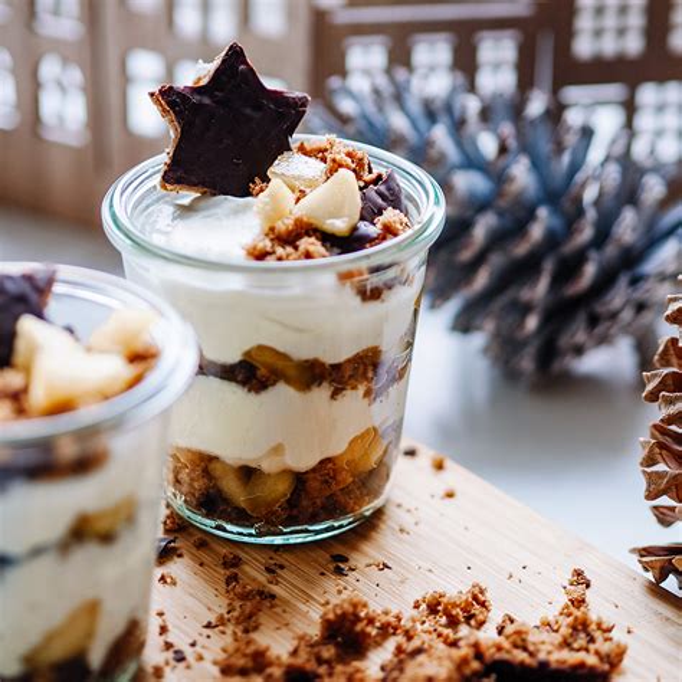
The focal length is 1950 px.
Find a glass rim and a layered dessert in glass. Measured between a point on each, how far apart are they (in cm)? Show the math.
Glass rim: at (333, 264), depth ≈ 42.3 cm
Layered dessert in glass: at (279, 304), depth ≈ 42.6 cm
Offset in the image plane ≈ 1.4 cm
Depth offset = 42.6 - 42.3 = 0.3 cm
Total distance = √(offset in the image plane² + depth offset²) = √(1.4² + 0.3²) = 1.4 cm
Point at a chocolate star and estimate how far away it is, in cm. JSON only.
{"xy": [226, 127], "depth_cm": 45.8}
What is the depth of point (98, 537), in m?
0.39
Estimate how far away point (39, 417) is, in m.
0.38
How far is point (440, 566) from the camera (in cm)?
46.2
